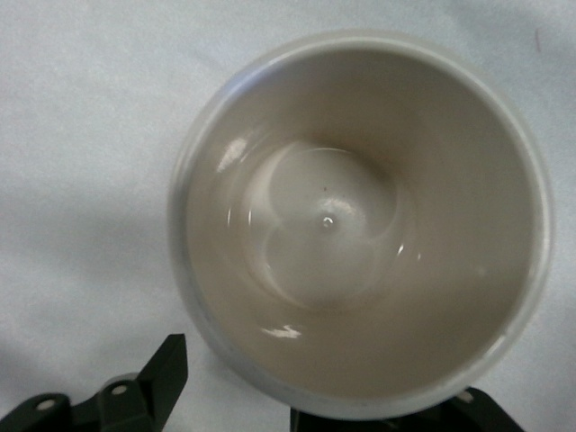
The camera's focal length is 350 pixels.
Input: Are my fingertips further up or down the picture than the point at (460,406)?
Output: Up.
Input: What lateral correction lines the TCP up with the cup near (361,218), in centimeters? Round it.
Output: Right 4 cm.
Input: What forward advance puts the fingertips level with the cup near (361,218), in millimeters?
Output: 6 mm.
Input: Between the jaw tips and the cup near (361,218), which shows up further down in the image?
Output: The jaw tips.
